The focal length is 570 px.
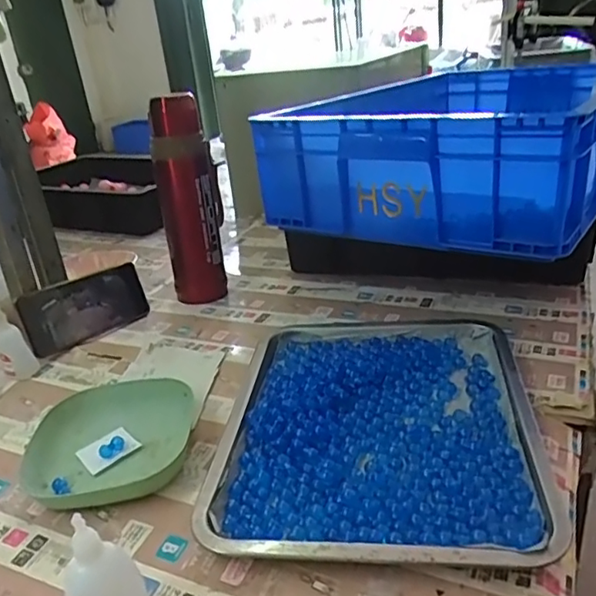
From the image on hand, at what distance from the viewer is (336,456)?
47.2cm

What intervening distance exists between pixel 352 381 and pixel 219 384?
147mm

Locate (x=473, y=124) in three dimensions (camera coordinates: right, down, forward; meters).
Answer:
(0.173, -0.171, 0.563)

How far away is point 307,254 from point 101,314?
1.005 ft

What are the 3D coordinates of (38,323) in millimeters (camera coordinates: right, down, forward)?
(-305, 29, 672)

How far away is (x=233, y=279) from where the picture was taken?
857mm

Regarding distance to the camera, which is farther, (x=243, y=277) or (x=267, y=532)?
(x=243, y=277)

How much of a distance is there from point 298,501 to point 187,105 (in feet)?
1.702

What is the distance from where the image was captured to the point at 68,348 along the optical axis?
27.82 inches

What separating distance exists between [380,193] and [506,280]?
8.97 inches

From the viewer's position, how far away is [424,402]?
52.9 cm

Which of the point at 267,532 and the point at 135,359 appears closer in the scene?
the point at 267,532

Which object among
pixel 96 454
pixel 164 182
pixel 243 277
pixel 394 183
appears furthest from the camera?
pixel 243 277

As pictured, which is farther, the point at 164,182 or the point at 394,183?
the point at 164,182

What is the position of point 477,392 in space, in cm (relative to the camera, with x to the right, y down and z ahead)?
(16.5, 8.7, 52.7)

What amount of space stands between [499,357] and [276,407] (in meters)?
0.224

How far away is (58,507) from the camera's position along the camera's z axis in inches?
18.01

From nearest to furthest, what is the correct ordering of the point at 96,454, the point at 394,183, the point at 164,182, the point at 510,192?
the point at 96,454
the point at 510,192
the point at 394,183
the point at 164,182

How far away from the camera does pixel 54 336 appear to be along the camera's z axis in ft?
2.248

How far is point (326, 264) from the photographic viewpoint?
859 mm

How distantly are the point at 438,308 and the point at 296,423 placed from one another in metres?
0.296

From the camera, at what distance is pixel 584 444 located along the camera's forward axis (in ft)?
1.607

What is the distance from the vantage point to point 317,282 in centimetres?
82.1
